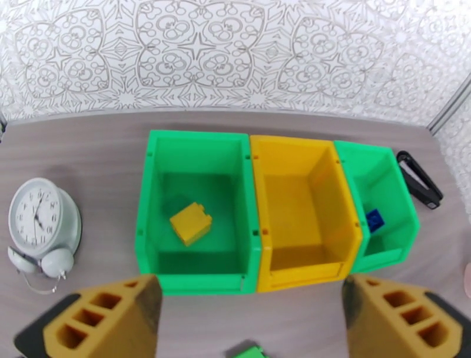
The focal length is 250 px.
**Question:** If the robot moves its gripper to the right, does the gripper move away from the blue lego at [375, 219]? Format: JSON
**Answer:** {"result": false}

**Question:** quick one: does the yellow bin at [300, 206] move right or left to get to the yellow lego at [191, 223]? Format: JSON
**Answer:** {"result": "left"}

**Question:** Which horizontal direction in the frame leads the small white alarm clock at [43, 219] to the blue lego at [375, 219]? Format: JSON
**Answer:** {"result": "right"}

**Question:** The small white alarm clock at [43, 219] is fixed in place. Closer to the camera or farther from it: which way does the blue lego at [375, 219] have to go to reach it? Format: JSON
**Answer:** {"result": "closer"}

**Question:** How does the yellow bin at [300, 206] compare with the small white alarm clock at [43, 219] in distance from the camera? Answer closer or farther. Format: JSON
**Answer:** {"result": "farther"}

